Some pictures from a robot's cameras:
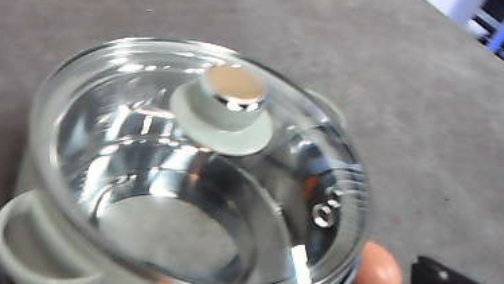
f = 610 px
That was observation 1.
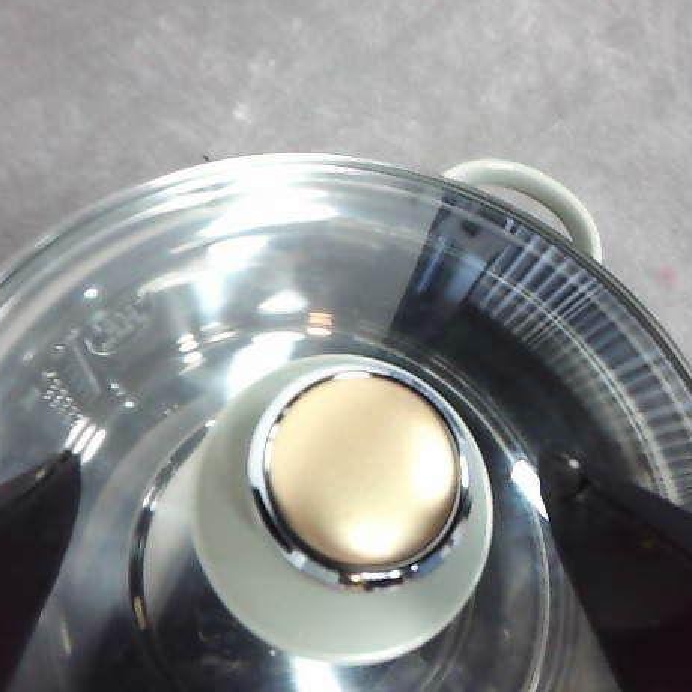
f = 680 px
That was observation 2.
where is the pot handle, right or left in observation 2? Right.
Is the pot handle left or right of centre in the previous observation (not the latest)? Left.
